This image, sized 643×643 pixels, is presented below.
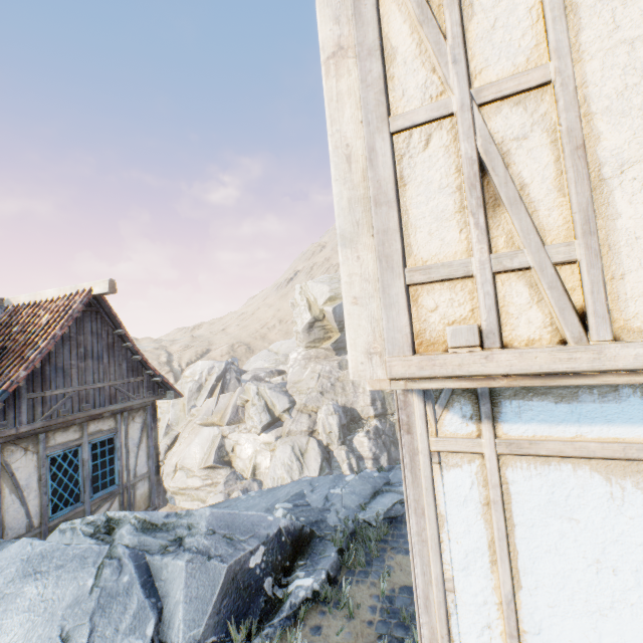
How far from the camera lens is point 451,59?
1.76m

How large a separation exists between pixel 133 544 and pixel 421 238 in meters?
6.33

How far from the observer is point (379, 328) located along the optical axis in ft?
6.38

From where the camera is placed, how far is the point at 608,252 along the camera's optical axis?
1505 mm

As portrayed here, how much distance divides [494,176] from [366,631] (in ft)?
20.0

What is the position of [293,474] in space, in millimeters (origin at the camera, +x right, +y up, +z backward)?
(-2226, -12346, -25906)

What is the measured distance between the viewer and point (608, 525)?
1.93 metres

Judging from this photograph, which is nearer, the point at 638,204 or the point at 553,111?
the point at 638,204

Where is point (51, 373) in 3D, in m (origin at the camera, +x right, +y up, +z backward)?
(-5.62, -1.08, -6.70)

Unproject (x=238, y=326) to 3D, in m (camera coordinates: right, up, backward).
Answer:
(-18.87, -1.03, -73.19)

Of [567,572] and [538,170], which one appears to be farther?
[567,572]

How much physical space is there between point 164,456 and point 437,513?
3425 centimetres

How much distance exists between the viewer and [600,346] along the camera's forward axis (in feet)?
4.81

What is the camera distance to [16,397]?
607 cm

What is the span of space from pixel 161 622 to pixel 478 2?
6.90 meters

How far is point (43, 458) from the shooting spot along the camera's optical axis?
6512 millimetres

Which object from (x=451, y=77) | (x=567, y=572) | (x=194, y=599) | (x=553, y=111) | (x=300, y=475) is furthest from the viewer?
(x=300, y=475)

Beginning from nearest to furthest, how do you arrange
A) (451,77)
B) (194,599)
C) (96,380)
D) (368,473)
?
1. (451,77)
2. (194,599)
3. (96,380)
4. (368,473)

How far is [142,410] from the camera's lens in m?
8.89

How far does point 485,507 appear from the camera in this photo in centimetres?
219

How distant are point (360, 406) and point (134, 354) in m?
25.6

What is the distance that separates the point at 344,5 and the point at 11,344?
8.75m

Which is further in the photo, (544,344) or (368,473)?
(368,473)
